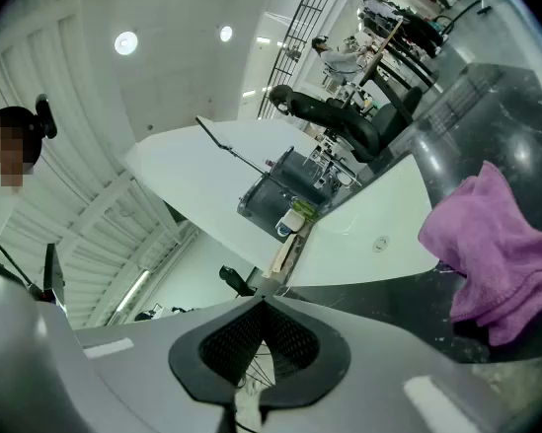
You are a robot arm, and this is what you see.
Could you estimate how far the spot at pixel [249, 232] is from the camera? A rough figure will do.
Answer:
132 cm.
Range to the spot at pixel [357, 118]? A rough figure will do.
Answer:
69 cm.
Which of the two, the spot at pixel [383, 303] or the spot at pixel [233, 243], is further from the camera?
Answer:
The spot at pixel [233, 243].
